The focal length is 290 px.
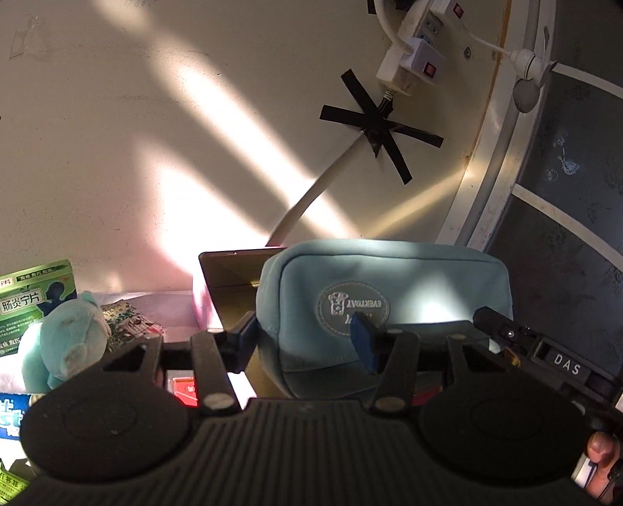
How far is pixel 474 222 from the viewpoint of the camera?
19.84 inches

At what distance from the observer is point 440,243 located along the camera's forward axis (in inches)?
21.30

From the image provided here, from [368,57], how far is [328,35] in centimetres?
6.1

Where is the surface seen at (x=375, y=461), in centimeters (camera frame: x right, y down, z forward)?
(1.4, 4.0, 4.3)

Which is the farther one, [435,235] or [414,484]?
[435,235]

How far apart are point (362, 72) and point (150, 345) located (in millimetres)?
353

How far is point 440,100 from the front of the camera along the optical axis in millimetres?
372

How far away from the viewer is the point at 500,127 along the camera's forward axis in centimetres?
40.3

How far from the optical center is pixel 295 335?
142 millimetres

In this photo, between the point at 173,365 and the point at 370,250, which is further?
the point at 370,250

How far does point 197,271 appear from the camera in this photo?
0.30 meters

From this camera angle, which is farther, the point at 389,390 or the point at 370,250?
the point at 370,250

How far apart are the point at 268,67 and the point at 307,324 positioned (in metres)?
0.26

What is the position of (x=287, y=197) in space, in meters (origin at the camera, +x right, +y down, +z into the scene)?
(-0.020, -0.065, 0.357)

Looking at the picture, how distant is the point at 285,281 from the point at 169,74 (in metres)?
0.23

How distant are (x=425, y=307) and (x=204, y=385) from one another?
0.477ft

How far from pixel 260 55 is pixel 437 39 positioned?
0.887ft

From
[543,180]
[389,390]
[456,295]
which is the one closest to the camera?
[389,390]

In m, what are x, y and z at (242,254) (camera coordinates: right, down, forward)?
(-0.075, 0.005, 0.356)

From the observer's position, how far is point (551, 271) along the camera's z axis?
1.225 feet

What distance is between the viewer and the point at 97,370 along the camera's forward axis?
63 millimetres

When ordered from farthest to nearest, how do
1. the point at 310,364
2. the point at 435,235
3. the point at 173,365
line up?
the point at 435,235
the point at 310,364
the point at 173,365

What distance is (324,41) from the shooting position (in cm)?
26.3
